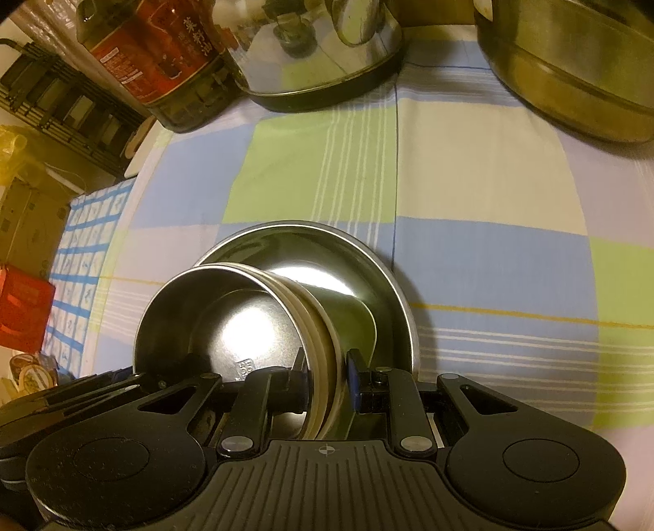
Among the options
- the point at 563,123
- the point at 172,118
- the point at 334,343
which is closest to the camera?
the point at 334,343

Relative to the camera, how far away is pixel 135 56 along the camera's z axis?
251mm

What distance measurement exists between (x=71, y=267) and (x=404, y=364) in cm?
133.6

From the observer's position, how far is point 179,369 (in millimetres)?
164

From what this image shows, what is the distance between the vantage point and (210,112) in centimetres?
37.8

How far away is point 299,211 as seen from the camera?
0.279 metres

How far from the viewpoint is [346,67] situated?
27.0 cm

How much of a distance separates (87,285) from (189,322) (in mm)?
1018

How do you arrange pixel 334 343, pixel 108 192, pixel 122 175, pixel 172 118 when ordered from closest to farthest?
pixel 334 343, pixel 172 118, pixel 108 192, pixel 122 175

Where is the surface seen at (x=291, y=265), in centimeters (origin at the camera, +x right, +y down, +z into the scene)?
(-2.4, -1.2, 23.8)

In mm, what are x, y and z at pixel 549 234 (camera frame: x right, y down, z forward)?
(181, -38, 194)

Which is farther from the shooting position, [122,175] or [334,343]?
[122,175]

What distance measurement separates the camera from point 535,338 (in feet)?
0.581

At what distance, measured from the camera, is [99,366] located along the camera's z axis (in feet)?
1.014

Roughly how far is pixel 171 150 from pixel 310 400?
43.9 cm

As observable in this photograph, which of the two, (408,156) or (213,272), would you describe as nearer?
(213,272)

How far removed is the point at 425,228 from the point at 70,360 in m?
1.155

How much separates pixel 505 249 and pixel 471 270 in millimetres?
34

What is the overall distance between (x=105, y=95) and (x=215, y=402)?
91.89 inches

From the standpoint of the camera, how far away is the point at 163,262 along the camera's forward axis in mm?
320

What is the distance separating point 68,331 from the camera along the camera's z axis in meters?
0.835

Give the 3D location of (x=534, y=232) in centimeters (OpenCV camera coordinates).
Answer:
(16.8, -3.9, 19.9)

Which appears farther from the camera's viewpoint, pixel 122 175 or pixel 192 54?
pixel 122 175
